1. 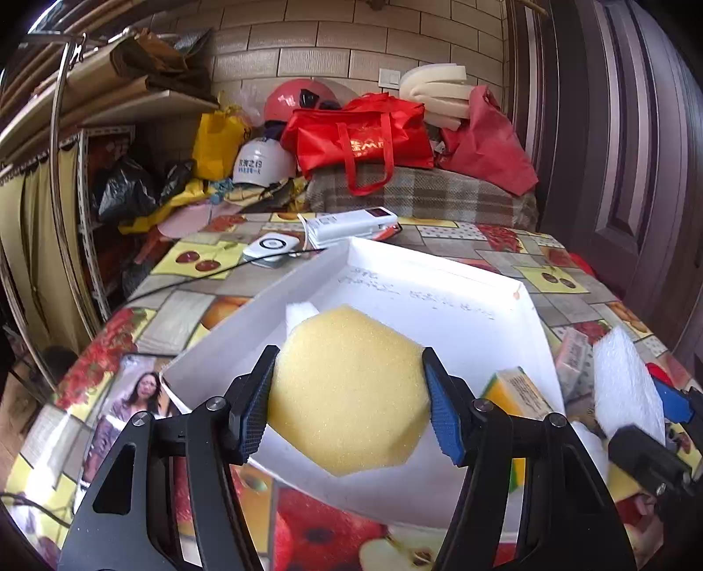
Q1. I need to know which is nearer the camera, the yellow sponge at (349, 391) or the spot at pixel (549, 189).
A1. The yellow sponge at (349, 391).

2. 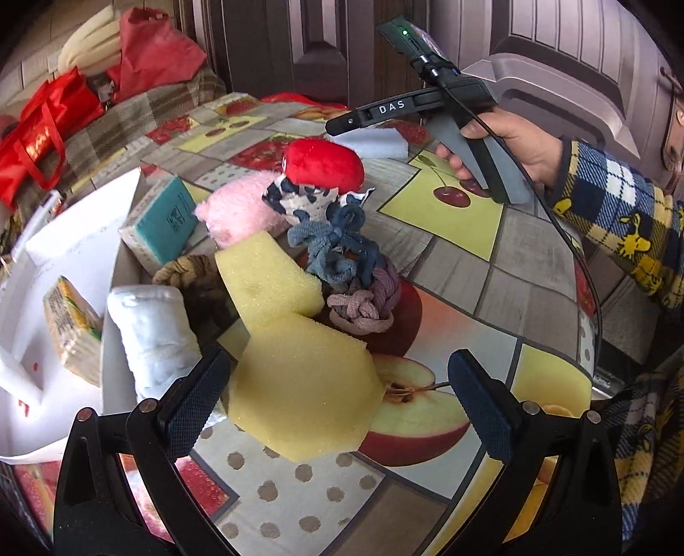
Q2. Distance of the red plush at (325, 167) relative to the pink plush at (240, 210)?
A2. Around 6.8 cm.

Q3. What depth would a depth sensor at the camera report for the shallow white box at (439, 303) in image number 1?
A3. Around 31.4 cm.

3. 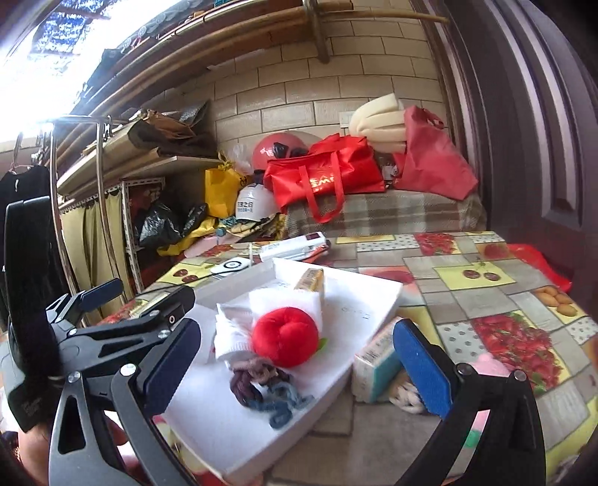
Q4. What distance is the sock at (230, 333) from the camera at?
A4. Around 23.3 cm.

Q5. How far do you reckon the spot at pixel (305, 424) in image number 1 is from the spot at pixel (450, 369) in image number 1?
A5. Around 17.2 cm.

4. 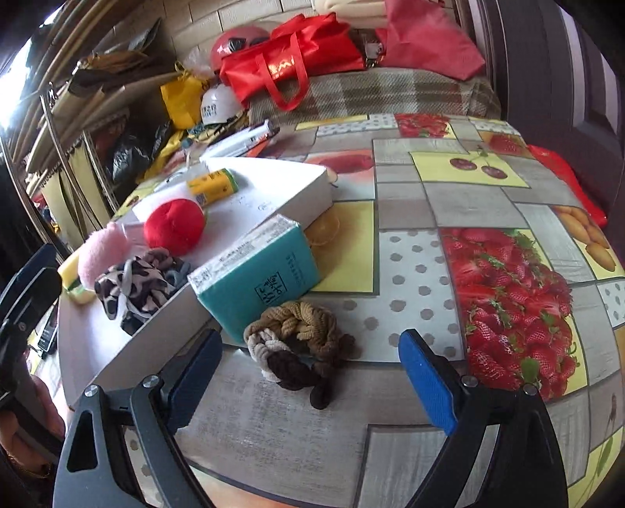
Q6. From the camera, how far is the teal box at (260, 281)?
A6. Around 13.8 cm.

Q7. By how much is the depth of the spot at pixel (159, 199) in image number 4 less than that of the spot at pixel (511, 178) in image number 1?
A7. 40.3 cm.

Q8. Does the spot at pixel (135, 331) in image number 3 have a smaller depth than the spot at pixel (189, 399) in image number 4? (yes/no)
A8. No.

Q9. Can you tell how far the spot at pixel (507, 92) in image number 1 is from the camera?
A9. Around 78.2 cm.

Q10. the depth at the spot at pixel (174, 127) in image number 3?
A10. Around 82.5 cm.

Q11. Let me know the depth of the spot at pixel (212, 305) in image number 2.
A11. Around 15.5 cm.

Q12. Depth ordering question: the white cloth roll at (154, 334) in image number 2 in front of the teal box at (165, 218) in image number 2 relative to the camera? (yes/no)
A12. Yes.

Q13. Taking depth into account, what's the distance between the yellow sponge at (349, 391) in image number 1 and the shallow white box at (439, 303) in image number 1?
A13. Around 25.1 cm.

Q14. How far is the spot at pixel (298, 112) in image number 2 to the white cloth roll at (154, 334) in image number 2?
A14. Around 46.0 cm.

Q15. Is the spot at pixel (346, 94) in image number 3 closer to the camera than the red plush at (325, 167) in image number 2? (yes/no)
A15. No.

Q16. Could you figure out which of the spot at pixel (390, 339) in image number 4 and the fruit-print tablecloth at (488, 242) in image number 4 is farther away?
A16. The fruit-print tablecloth at (488, 242) in image number 4.

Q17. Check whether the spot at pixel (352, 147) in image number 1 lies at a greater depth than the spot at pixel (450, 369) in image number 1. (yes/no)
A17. Yes.

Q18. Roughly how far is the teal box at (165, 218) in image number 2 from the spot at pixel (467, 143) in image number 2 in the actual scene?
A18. Around 27.3 cm.

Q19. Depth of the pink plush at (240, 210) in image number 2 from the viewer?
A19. Around 16.8 cm.

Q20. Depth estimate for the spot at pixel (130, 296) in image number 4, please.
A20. Around 13.0 cm.

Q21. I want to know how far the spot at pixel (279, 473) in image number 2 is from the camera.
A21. Around 9.6 cm.

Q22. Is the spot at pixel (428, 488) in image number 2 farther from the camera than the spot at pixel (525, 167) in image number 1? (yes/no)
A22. No.

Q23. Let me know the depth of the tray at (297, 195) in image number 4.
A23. Around 19.2 cm.

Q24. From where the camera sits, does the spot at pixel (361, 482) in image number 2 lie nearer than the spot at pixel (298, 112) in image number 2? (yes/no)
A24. Yes.

